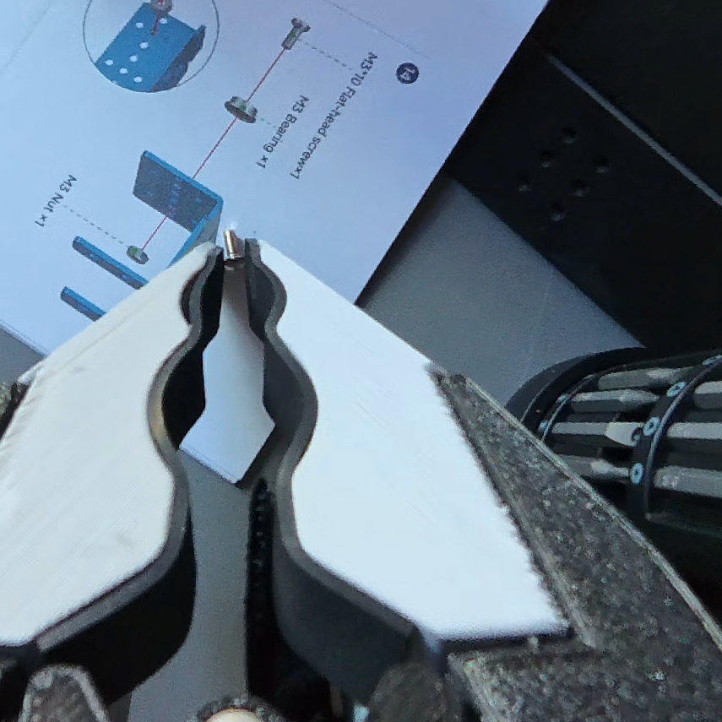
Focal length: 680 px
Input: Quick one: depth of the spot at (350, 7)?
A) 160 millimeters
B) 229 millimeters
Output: A
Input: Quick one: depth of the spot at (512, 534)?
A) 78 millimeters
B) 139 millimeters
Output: A
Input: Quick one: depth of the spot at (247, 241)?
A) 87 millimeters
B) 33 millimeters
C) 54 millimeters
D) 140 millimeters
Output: D
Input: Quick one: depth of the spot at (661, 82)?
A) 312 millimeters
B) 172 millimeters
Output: B
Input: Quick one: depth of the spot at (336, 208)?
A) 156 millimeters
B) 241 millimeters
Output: A
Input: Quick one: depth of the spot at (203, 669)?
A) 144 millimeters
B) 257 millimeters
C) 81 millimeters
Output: A
